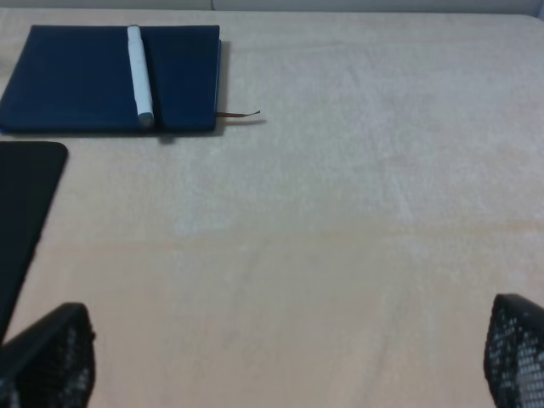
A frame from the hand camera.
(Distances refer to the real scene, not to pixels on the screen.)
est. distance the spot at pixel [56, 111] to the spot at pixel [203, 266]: 23 centimetres
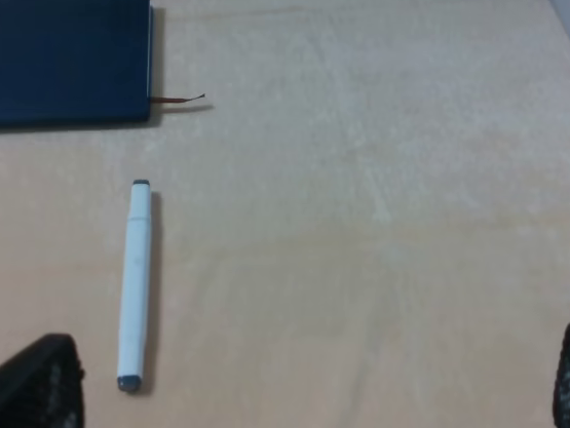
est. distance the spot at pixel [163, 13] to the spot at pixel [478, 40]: 30 centimetres
